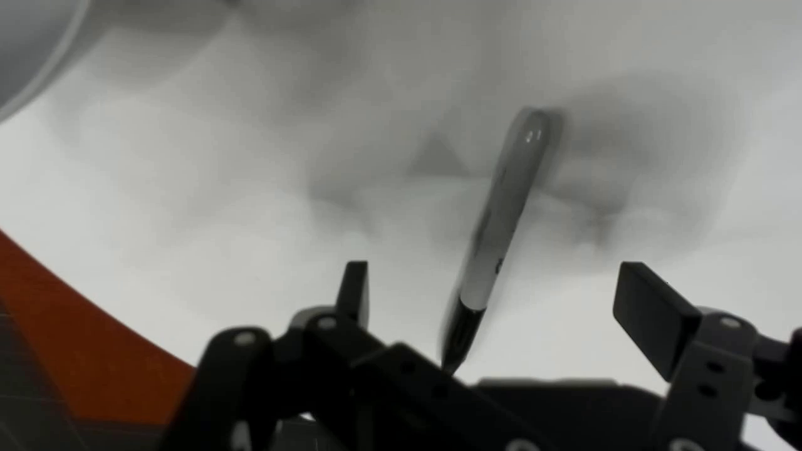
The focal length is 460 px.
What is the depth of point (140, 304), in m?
0.22
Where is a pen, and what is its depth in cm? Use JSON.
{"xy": [527, 133], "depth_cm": 15.4}
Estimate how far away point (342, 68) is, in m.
0.15
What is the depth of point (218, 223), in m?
0.19
